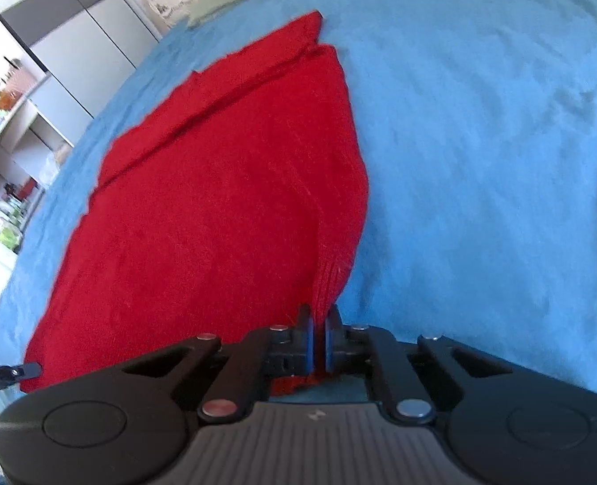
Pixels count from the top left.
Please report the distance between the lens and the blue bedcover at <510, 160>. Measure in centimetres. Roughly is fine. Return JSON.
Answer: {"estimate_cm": 16}
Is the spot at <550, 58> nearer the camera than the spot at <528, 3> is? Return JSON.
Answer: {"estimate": true}
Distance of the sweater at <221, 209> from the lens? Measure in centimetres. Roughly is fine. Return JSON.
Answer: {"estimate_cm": 26}
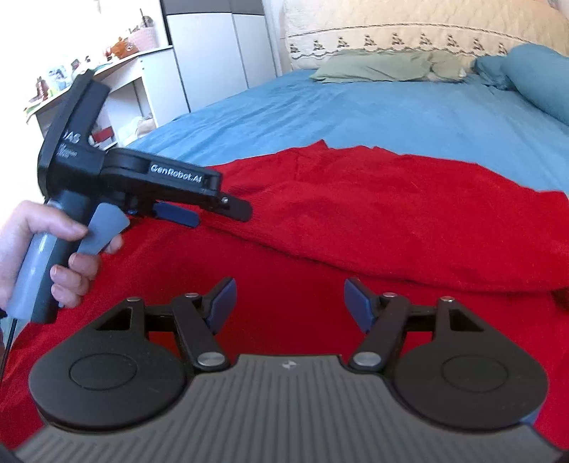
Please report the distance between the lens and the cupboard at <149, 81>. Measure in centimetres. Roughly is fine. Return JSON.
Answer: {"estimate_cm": 85}
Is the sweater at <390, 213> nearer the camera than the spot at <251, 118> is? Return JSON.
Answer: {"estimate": true}
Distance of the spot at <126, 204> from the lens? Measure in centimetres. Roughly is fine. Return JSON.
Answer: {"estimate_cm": 16}
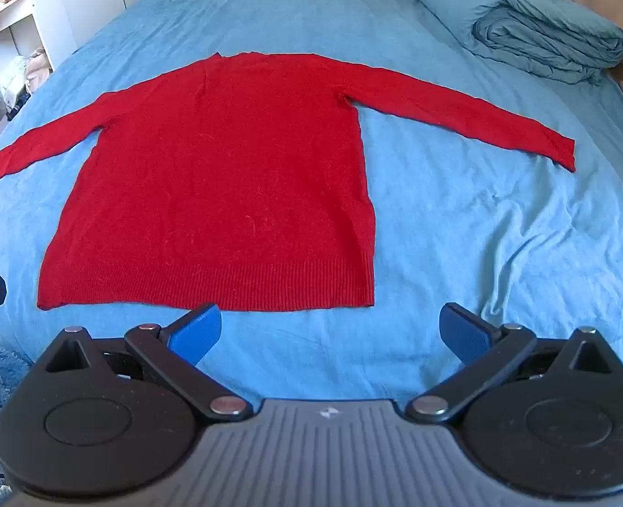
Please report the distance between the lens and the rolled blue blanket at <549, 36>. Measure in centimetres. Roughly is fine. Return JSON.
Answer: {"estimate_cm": 57}
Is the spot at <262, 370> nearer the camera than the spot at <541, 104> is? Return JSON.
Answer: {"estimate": true}
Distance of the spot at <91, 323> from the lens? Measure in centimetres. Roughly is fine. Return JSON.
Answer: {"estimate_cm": 35}
